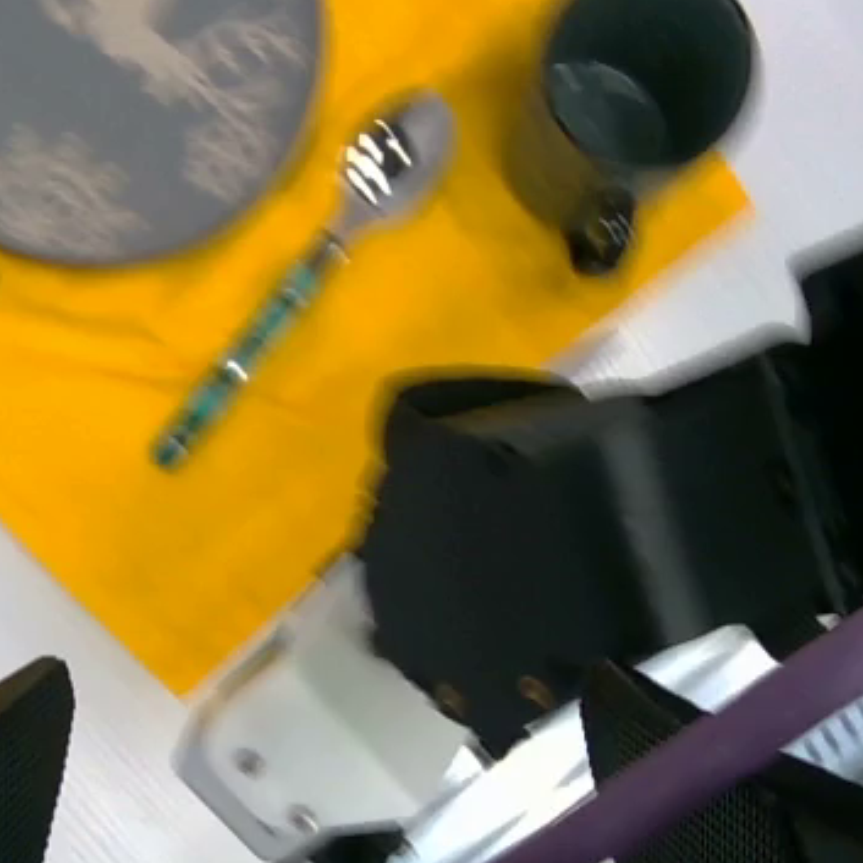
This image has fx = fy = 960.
If the black mug slid sideways at a constant speed, which way, right or left, would get it out of the photo later? Format: JSON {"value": "left"}
Which way, right or left, is the wrong direction to pan the camera to centre the black mug? Format: JSON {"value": "left"}
Mirror this picture across its vertical midline: is the yellow cloth seen at <37, 372> now left or right of centre? Format: JSON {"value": "right"}
